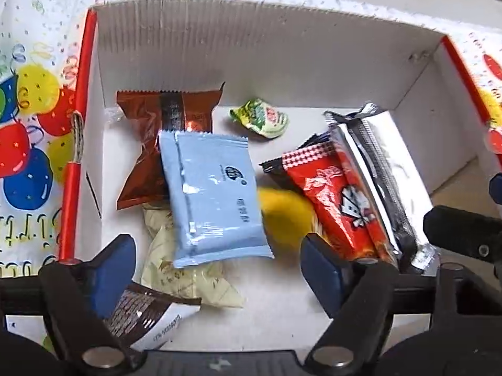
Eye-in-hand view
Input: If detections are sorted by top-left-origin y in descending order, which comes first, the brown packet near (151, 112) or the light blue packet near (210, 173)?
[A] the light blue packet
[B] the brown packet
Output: A
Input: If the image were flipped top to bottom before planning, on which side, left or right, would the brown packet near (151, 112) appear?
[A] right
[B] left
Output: B
